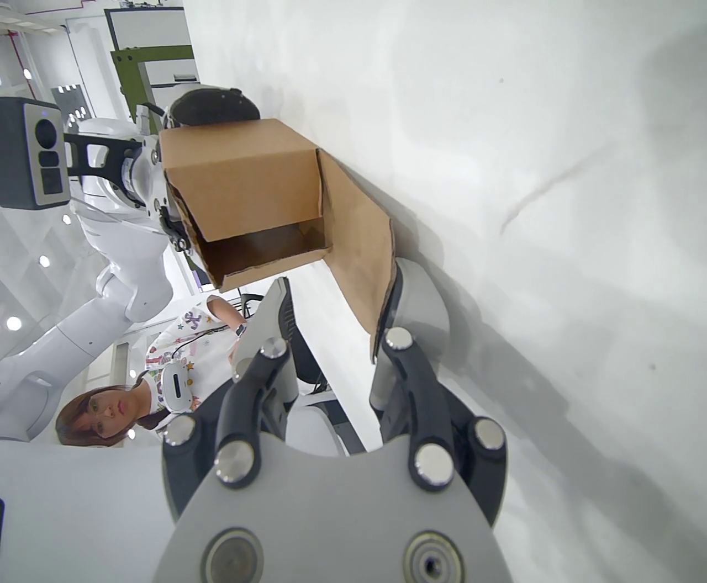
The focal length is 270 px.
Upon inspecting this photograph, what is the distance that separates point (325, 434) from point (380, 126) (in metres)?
0.506

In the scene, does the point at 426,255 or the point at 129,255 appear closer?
the point at 426,255

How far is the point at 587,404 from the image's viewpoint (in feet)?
0.181

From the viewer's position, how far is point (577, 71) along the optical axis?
40 mm

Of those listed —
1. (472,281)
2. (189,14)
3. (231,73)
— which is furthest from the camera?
(189,14)

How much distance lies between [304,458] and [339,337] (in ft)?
0.554

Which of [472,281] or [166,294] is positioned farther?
[166,294]

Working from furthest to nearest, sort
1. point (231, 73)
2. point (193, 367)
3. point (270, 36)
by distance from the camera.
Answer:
point (193, 367) → point (231, 73) → point (270, 36)

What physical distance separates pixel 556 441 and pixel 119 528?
1.503 ft

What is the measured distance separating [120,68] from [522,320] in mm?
921

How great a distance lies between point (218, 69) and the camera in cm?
31.4

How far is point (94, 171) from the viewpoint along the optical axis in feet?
0.690

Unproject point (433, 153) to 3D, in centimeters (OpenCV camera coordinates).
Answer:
(2.4, -3.4, 7.5)

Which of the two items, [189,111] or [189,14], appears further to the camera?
[189,14]

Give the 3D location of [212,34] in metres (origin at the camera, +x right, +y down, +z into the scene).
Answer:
(-0.159, -0.275, 0.286)

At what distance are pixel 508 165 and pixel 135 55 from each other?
2.911 feet

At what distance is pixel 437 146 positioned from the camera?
7.3 cm

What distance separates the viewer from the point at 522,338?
0.067 metres

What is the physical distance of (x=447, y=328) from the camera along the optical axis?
86mm

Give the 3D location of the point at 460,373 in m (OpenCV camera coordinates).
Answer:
(0.041, 0.038, 0.094)

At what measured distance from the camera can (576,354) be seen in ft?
0.180

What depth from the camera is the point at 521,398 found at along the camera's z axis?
0.072 metres

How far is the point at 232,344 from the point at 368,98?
36.94 inches
